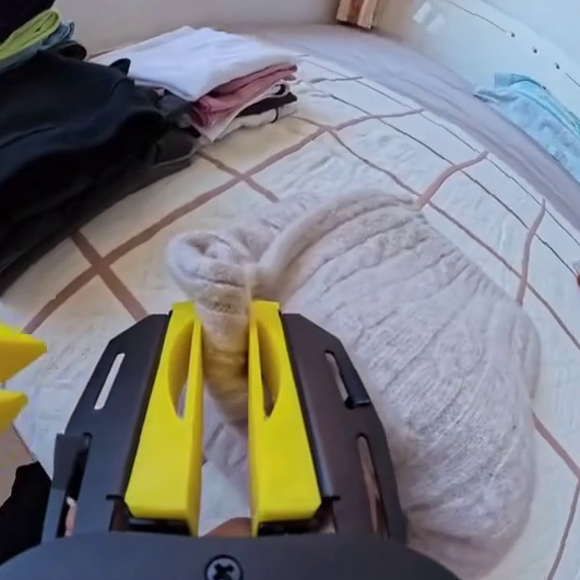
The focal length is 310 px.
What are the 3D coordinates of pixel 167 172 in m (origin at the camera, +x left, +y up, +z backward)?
(0.150, 0.157, -0.362)

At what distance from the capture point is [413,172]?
50.6cm

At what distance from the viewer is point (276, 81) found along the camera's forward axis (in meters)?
0.46

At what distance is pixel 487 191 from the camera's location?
0.56 m

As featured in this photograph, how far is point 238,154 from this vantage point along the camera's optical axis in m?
0.42

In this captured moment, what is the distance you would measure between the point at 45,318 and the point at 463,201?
62.8cm

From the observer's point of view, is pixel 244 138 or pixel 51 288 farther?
pixel 244 138

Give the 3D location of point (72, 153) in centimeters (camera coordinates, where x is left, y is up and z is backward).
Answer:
(18.3, 13.1, -21.5)

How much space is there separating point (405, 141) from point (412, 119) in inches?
6.65

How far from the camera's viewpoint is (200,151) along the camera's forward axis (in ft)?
1.35

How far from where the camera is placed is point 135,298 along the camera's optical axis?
0.26 m

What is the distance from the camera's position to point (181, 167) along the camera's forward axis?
0.38m

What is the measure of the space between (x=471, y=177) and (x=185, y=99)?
550 millimetres

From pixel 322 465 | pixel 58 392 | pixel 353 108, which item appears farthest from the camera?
pixel 353 108

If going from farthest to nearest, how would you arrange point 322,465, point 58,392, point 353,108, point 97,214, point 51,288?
point 353,108
point 97,214
point 51,288
point 58,392
point 322,465

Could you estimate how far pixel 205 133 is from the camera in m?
0.40

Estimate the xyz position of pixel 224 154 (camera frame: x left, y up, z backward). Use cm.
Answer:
(8.6, 19.6, -41.5)

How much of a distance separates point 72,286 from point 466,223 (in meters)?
0.55

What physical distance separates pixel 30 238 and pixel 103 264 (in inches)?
3.37

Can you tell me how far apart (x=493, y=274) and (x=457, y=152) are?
15.07 inches

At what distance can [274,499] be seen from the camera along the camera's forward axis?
57mm

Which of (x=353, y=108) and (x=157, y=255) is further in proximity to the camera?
(x=353, y=108)

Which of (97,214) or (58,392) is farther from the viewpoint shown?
(97,214)
